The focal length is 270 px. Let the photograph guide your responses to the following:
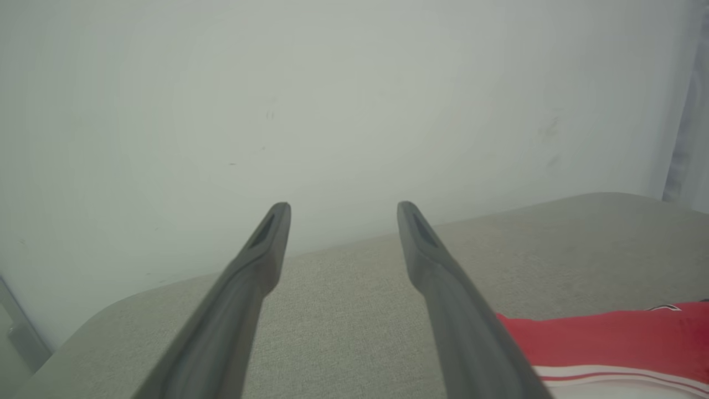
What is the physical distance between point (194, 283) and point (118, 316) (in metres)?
0.117

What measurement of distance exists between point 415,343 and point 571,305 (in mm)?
183

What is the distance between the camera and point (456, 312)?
0.062 meters

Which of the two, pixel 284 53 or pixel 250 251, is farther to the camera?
pixel 284 53

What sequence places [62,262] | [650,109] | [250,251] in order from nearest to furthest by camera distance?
[250,251] → [62,262] → [650,109]

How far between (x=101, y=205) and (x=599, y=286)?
0.907 meters

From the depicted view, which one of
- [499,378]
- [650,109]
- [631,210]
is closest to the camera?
[499,378]

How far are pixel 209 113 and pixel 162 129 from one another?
0.106 meters

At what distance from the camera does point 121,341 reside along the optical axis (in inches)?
13.95

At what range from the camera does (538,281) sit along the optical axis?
1.116ft

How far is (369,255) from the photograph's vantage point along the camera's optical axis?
18.22 inches

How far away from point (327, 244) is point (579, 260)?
520 mm

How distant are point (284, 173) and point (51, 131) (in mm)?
479

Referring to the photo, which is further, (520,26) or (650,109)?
(650,109)

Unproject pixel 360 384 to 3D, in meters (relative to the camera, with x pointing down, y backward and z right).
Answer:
(0.183, -0.251, 0.005)

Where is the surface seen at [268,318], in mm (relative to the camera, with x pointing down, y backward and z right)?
(167, -348, -110)

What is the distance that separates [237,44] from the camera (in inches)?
21.35

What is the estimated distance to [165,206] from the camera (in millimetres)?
615

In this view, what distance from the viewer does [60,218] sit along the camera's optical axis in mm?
578

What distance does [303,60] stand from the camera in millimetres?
575

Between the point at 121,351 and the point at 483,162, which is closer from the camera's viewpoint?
the point at 121,351

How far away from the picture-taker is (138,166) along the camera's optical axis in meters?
0.577

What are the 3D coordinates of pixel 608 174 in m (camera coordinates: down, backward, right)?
(-0.049, -0.850, 0.820)
